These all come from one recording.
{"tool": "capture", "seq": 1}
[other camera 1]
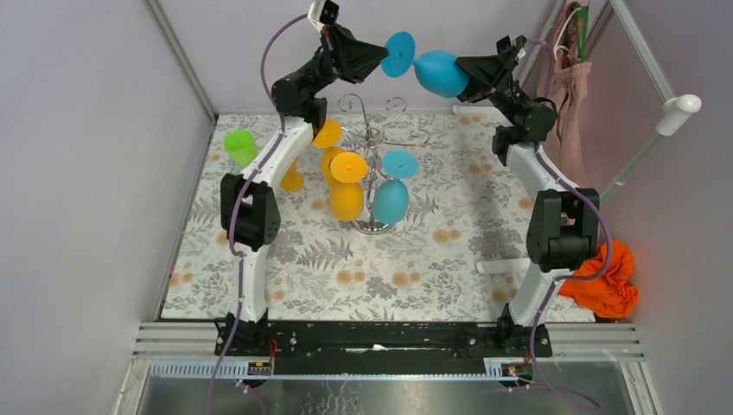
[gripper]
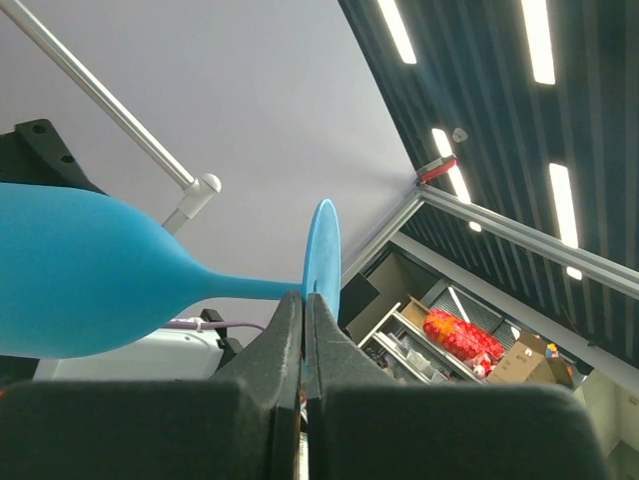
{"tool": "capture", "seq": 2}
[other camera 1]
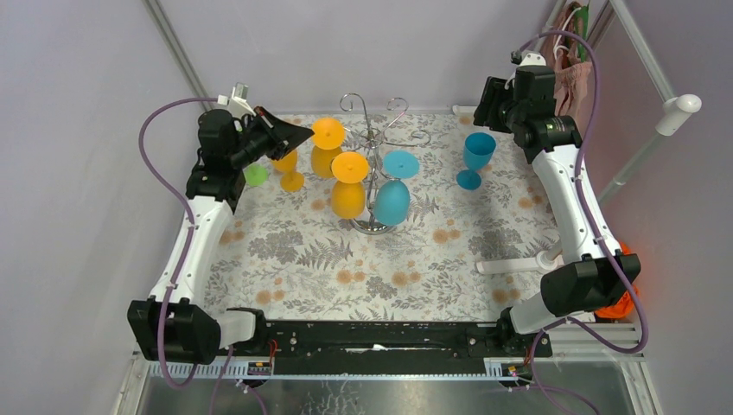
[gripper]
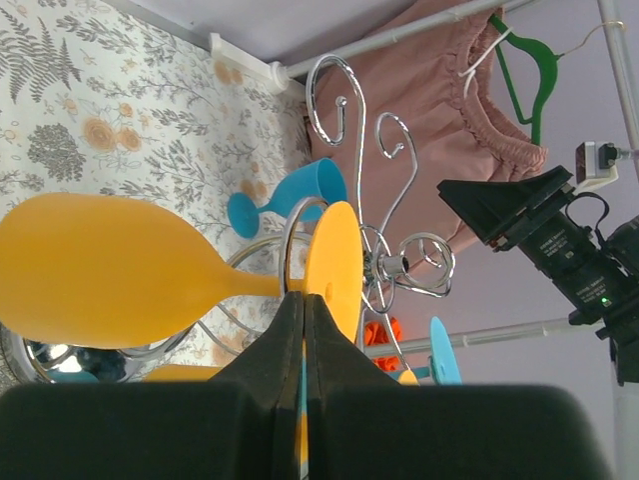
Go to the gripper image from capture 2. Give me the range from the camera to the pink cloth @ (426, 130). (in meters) I'd say 0.70m.
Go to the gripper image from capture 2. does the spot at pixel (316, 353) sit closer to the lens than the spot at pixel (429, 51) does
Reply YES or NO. YES
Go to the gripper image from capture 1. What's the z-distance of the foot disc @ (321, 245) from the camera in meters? Roughly 0.17m.
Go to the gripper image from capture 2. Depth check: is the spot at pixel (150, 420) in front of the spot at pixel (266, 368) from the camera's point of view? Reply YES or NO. YES
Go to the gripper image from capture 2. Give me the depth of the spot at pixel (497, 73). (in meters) Around 0.67m.
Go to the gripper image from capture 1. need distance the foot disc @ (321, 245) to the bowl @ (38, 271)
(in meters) About 0.10m apart.
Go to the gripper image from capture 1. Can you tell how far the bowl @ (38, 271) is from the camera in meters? About 0.13m.
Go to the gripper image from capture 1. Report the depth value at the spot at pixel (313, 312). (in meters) Looks like 0.12m.
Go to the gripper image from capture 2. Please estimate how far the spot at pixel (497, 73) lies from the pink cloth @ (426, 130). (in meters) My estimate is 0.14m.
